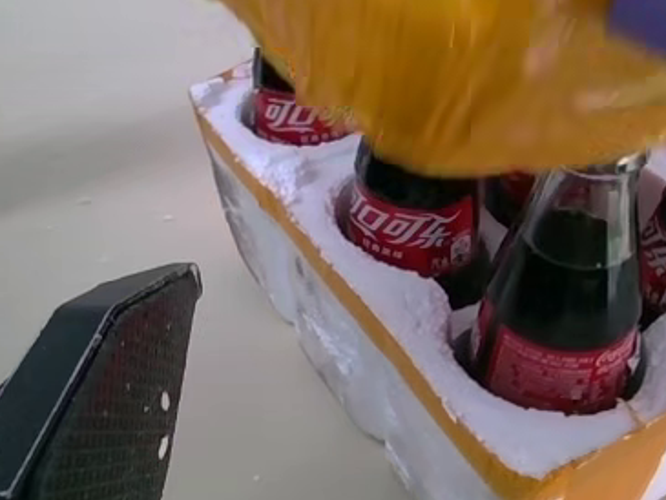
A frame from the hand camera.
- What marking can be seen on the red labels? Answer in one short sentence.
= The red labels carry white Chinese lettering.
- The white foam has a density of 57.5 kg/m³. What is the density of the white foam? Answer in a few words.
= 57.5 kg/m³
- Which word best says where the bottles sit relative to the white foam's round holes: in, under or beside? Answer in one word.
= In
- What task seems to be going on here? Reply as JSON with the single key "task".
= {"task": "handling cola bottles held in a carrier"}
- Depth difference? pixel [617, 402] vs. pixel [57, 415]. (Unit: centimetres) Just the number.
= 14.7
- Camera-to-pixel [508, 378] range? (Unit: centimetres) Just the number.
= 22.0
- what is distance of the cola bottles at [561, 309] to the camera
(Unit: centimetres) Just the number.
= 20.1
